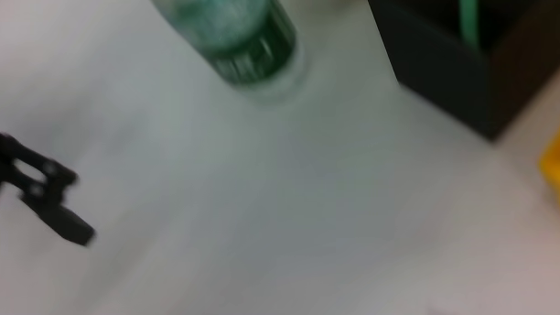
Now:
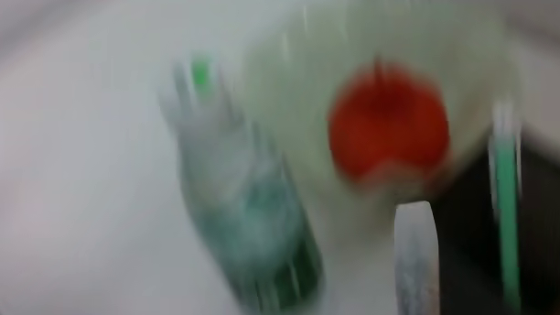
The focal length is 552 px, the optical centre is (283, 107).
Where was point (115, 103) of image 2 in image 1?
out of view
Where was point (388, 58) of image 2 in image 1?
out of view
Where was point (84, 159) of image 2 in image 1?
out of view
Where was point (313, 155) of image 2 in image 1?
out of view
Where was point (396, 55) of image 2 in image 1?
out of view
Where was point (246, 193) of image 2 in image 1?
out of view
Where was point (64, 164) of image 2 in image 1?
out of view
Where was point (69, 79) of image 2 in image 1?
out of view
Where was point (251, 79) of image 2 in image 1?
out of view
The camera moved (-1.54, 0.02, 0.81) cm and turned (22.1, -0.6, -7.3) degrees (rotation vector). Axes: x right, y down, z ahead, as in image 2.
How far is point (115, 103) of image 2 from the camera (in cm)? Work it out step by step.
In image 1: out of view, so can't triangulate
Estimated depth ≈ 59.1 cm
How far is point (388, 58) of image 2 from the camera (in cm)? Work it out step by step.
In image 1: out of view, so can't triangulate
Estimated depth ≈ 48.8 cm
